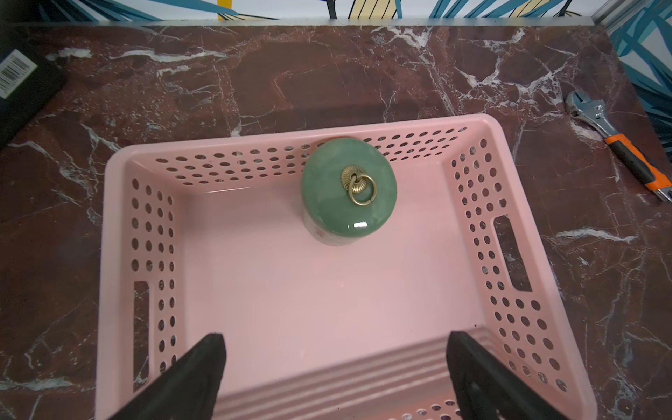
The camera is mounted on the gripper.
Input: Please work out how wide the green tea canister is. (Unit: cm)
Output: The green tea canister has a width of 7.7 centimeters.
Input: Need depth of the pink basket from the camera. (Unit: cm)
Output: The estimated depth of the pink basket from the camera is 16.5 centimeters.
